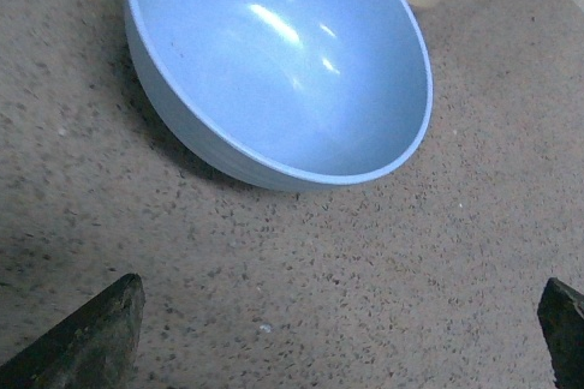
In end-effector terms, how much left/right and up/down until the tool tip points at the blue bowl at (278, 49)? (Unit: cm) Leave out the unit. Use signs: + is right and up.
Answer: (-1.8, +1.2)
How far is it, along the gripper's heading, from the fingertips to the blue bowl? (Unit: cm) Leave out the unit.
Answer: 18.1
